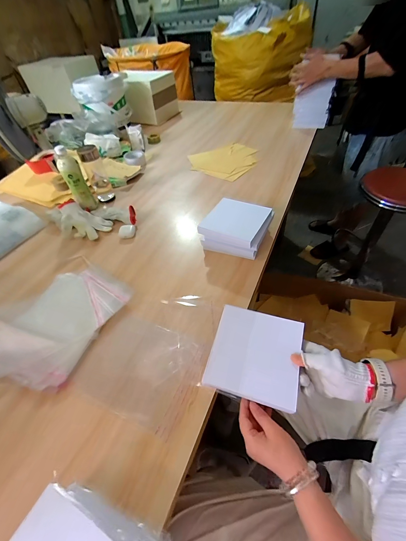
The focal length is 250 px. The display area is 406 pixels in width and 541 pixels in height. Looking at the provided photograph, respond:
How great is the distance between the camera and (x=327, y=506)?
32.1cm

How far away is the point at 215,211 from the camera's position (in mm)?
674

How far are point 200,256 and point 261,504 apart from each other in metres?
0.523

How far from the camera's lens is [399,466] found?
0.266 meters

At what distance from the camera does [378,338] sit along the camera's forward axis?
966 millimetres

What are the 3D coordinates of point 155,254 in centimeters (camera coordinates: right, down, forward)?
(-13.6, -4.4, 70.7)

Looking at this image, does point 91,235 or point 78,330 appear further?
point 91,235

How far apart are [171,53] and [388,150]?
1874mm

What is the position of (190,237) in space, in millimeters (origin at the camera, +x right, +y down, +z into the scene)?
(-37, -98, 738)

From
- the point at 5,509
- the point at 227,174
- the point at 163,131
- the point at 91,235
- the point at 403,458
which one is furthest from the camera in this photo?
the point at 163,131

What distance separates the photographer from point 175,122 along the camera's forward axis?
150.3cm

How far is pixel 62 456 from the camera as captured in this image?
40.5cm

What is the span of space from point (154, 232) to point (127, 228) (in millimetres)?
86

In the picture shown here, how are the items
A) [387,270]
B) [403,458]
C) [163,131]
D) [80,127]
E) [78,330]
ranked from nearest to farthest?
[403,458]
[78,330]
[80,127]
[163,131]
[387,270]

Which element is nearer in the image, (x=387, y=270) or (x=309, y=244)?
(x=387, y=270)

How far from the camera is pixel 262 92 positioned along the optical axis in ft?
6.093

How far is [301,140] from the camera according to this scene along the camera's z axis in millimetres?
1134

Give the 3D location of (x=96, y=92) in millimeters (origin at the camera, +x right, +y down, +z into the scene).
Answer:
(-517, -860, 1199)

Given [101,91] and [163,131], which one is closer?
[101,91]

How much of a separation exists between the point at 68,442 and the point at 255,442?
312 millimetres

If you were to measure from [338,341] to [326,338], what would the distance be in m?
0.045

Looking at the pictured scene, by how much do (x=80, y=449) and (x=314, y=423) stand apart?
429mm

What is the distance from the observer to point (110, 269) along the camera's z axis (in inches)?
26.46
